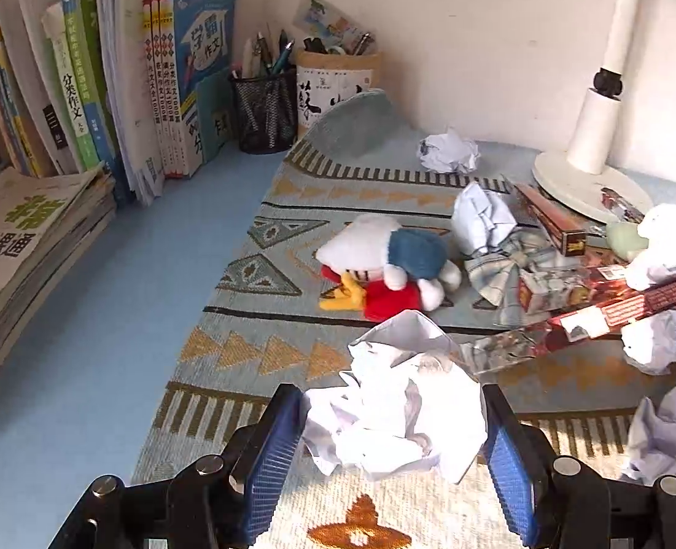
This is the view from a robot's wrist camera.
The camera sees the paper ball at pixel <396, 413> at a depth of 91 mm.
The range from the camera to the spot at pixel <169, 366> is 206 mm.
The z-distance from the camera to the spot at pixel <187, 492> is 65 mm.
Along the camera's viewing axis, the spot at pixel <197, 400> is 189 mm out.
Going straight from the paper ball at pixel <396, 413> to the spot at pixel <187, 492> covers 55 mm.
The actual distance between the spot at pixel <368, 117> and the spot at pixel <169, 366> is close to 306 mm.
The camera's distance to the spot at pixel <568, 44> comes out to 338 mm.
